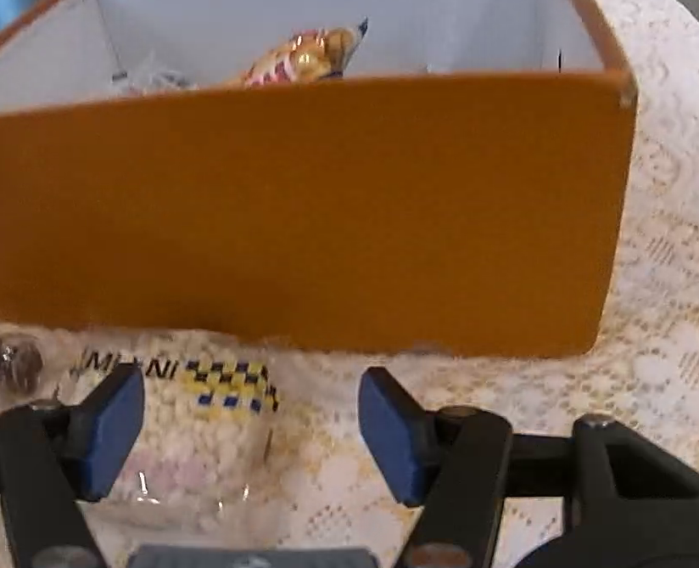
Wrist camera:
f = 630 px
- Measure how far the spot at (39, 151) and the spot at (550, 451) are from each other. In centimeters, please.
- 19.2 centimeters.
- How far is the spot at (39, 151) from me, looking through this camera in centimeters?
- 20.2 centimeters.
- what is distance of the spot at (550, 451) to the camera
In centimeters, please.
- 9.4 centimeters.
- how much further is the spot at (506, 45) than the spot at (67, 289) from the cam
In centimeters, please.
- 10.4 centimeters.
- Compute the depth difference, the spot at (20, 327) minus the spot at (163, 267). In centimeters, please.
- 5.1 centimeters.
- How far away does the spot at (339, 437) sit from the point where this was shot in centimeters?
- 22.6 centimeters.
